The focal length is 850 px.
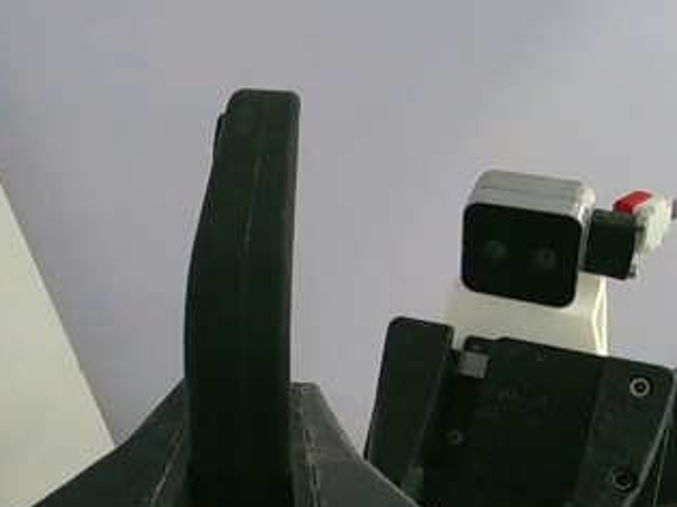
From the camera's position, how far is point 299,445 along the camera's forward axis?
107 millimetres

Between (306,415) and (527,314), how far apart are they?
0.662ft

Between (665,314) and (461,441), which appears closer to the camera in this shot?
(461,441)

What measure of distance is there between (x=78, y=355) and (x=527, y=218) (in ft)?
2.085

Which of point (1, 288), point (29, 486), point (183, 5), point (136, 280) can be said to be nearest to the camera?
point (29, 486)

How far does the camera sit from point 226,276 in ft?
0.307

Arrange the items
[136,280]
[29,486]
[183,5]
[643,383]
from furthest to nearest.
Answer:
1. [136,280]
2. [183,5]
3. [29,486]
4. [643,383]

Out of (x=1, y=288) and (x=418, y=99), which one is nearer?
(x=1, y=288)

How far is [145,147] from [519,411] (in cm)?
58.1

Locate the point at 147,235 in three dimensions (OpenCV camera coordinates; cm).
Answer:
(-18.4, -1.7, 80.5)

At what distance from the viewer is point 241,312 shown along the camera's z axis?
94 mm

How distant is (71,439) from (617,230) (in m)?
0.569

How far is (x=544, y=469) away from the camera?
272 mm

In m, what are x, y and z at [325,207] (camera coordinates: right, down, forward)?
(-0.013, -0.043, 0.802)

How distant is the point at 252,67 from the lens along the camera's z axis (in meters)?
0.775

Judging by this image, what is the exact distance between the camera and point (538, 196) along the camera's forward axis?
11.73 inches

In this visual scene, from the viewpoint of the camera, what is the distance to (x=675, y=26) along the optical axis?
2.552ft

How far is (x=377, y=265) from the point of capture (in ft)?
2.676

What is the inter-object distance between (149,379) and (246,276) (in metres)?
0.773

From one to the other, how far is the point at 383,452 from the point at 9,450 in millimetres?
456

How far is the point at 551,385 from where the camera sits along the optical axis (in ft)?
0.923

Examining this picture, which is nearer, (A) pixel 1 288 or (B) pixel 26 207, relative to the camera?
(A) pixel 1 288

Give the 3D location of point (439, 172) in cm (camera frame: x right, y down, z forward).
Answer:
(9.3, -7.4, 79.9)
